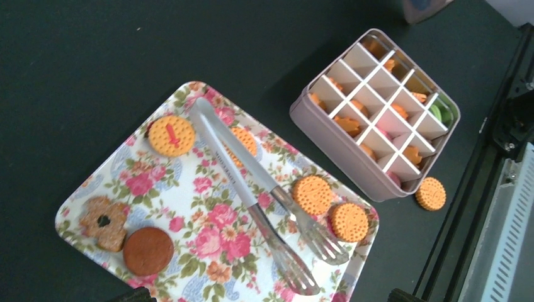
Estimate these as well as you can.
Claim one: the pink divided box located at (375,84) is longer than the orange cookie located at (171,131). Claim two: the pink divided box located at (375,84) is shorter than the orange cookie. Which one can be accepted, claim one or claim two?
claim one
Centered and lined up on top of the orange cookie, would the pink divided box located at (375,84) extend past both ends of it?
yes
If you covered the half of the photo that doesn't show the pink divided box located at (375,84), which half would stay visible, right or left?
right
